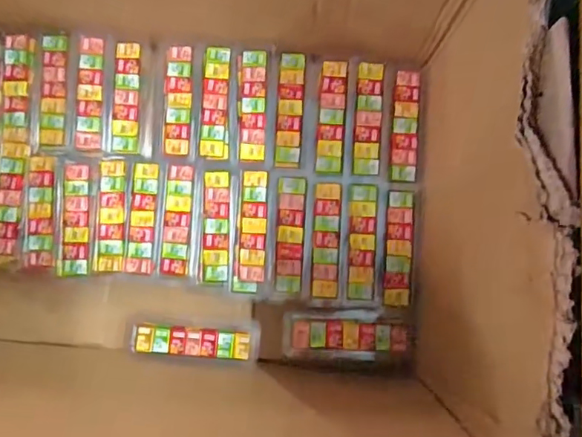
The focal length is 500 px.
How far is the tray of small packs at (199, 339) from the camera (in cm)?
54.9
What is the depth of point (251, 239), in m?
0.534
